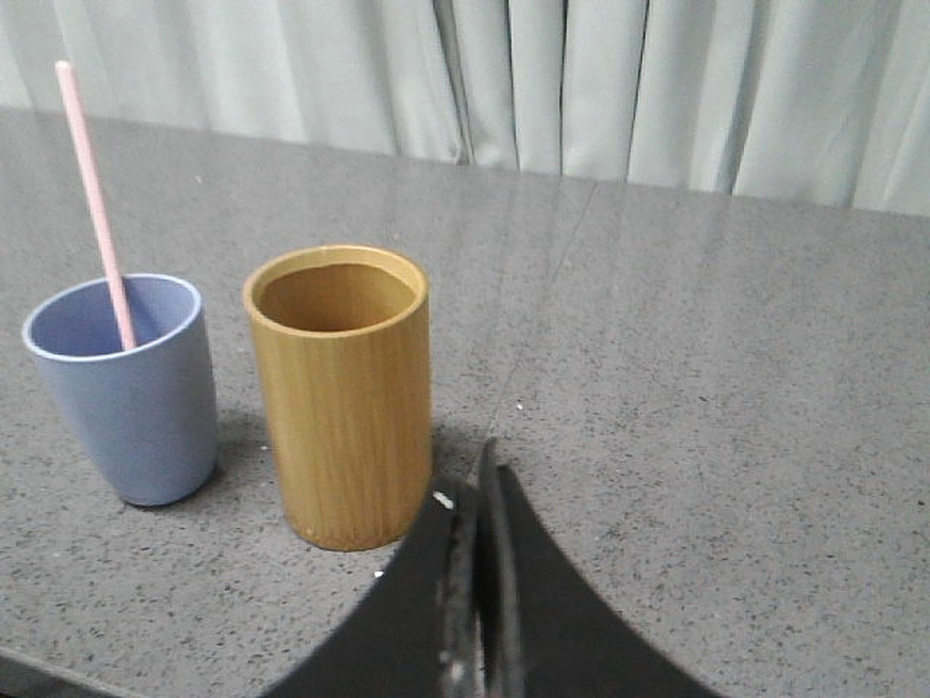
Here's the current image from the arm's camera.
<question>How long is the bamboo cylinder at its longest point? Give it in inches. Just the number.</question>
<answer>6.0</answer>
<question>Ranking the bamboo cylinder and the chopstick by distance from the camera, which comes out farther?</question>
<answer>chopstick</answer>
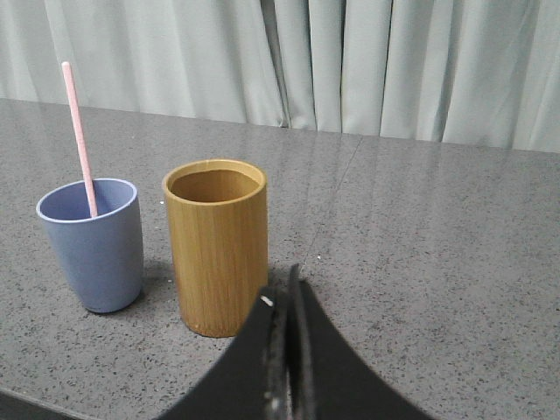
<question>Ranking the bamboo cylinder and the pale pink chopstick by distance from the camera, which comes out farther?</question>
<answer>pale pink chopstick</answer>
